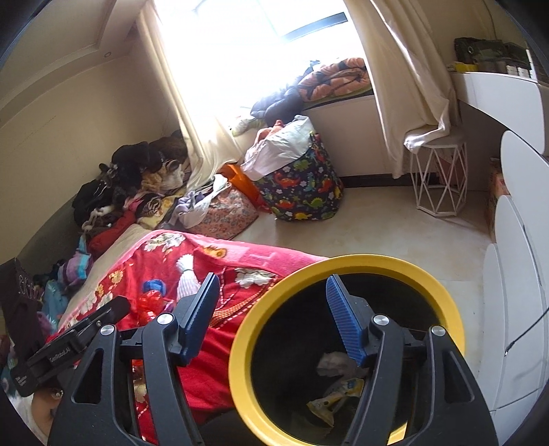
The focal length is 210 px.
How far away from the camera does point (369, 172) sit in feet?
4.36

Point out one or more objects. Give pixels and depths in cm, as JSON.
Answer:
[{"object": "yellow-white wrapper", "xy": [335, 400], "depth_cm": 25.8}, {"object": "yellow-rimmed black trash bin", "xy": [347, 262], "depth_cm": 28.5}]

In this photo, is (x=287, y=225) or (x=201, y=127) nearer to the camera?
(x=287, y=225)

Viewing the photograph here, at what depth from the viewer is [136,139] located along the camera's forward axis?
2.06 meters

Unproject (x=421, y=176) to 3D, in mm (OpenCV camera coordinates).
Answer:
(748, -245, 848)

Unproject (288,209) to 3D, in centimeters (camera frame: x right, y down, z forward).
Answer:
(9.7, -9.8, 133.7)

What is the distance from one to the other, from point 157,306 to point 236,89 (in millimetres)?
2028

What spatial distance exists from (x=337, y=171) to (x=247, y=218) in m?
0.78

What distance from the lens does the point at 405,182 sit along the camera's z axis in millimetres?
1192

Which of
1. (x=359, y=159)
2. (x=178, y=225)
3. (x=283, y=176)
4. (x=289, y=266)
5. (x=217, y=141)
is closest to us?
(x=289, y=266)

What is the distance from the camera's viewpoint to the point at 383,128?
93.3 centimetres

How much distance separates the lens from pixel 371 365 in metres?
0.06

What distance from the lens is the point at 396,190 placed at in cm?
122.5

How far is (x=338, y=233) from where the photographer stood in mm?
1167

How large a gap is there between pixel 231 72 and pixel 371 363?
2.26 m

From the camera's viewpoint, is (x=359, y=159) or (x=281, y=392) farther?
(x=359, y=159)

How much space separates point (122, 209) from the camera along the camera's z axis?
1496 millimetres

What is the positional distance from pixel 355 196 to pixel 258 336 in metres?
1.32
